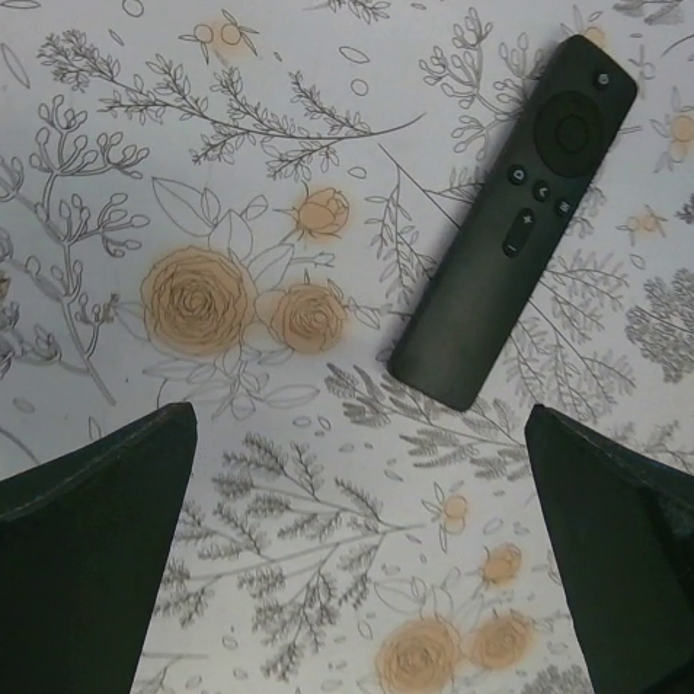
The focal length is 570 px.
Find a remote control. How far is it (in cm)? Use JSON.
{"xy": [460, 326], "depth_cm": 22.0}
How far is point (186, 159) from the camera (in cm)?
19.7
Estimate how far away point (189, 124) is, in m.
0.196
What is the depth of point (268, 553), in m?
0.226
